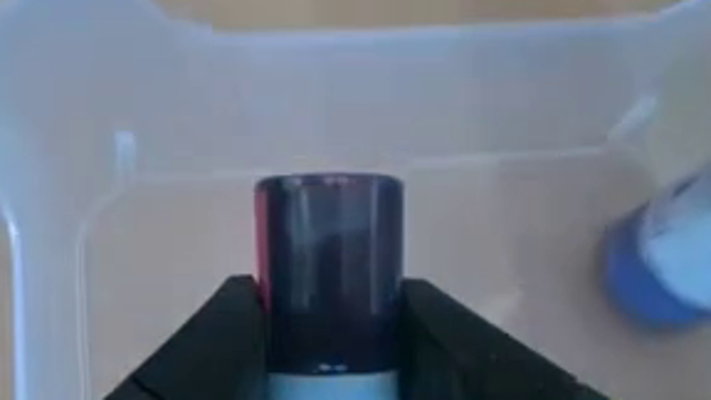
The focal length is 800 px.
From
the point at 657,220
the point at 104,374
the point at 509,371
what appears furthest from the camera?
the point at 657,220

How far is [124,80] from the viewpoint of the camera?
0.23m

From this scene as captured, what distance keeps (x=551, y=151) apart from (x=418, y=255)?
0.181ft

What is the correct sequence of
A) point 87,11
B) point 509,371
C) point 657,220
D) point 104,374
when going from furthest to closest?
point 87,11
point 657,220
point 104,374
point 509,371

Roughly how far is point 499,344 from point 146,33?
0.18m

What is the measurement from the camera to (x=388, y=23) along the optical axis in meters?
0.25

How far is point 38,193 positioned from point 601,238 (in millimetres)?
158

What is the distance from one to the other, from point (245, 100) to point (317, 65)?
0.03 m

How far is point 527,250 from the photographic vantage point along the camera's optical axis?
0.761 feet

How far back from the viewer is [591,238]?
238mm

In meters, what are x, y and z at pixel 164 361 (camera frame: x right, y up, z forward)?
(-0.019, -0.016, 0.079)

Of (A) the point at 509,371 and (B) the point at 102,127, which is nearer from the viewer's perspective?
(A) the point at 509,371

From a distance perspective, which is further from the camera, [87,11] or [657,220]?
[87,11]

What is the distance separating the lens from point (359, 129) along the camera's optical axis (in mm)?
237

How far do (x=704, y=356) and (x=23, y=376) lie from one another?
0.18 metres

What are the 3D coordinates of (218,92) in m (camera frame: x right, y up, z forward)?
(-0.040, 0.031, 0.232)

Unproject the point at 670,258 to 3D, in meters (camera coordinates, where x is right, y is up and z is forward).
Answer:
(0.076, -0.014, 0.209)

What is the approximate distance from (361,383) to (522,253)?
5.67 inches

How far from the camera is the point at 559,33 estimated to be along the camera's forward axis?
0.27 m

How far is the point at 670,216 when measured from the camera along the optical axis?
0.21m

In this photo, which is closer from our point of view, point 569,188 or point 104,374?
point 104,374

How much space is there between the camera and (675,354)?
22.9 cm

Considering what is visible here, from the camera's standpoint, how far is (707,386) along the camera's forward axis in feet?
0.74
